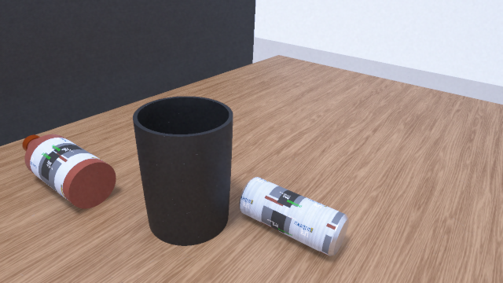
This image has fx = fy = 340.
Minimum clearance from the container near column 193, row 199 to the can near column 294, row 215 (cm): 1.3
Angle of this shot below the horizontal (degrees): 28
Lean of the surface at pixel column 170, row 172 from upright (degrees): 1
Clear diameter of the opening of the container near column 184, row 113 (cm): 10.2
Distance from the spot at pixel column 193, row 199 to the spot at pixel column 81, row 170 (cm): 16.3
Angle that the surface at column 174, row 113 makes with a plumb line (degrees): 0
